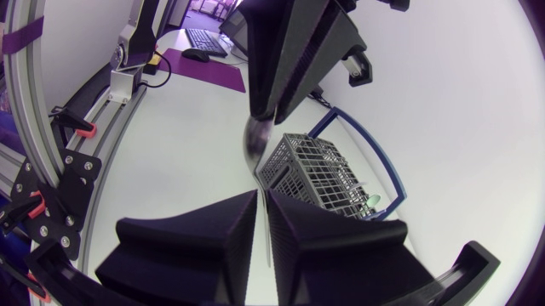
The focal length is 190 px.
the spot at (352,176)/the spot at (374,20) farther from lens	spot at (374,20)
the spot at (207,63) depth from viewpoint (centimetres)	74.7
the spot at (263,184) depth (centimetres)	38.6
